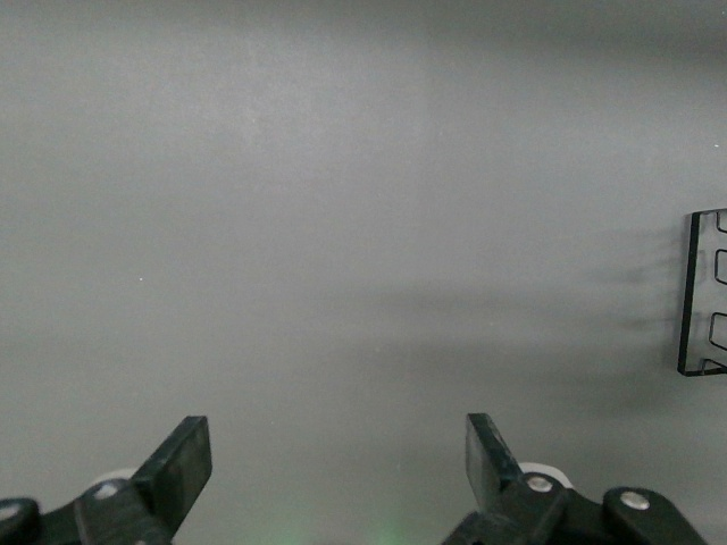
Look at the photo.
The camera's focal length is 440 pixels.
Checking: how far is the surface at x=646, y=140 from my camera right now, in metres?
0.546
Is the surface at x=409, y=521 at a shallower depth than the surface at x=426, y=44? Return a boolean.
False
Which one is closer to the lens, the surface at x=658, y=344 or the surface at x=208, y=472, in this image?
surface at x=208, y=472
